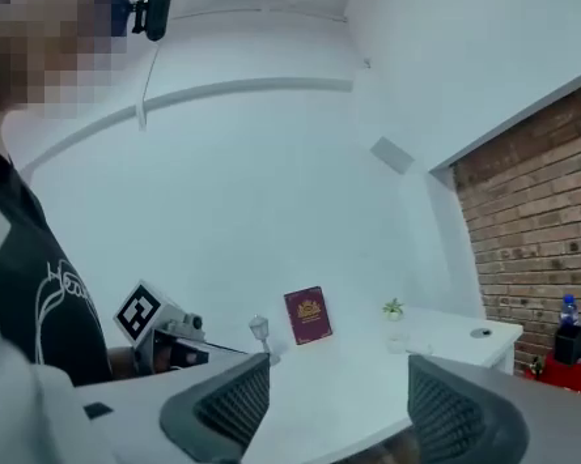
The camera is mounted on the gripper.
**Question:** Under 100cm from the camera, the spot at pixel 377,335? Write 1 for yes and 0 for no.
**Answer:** 1

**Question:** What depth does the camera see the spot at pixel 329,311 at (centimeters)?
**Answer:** 82.4

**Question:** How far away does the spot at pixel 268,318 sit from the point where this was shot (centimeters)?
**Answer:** 80.5

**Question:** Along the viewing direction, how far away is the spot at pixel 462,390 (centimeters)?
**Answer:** 4.2

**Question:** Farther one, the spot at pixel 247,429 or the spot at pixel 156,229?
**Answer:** spot at pixel 156,229

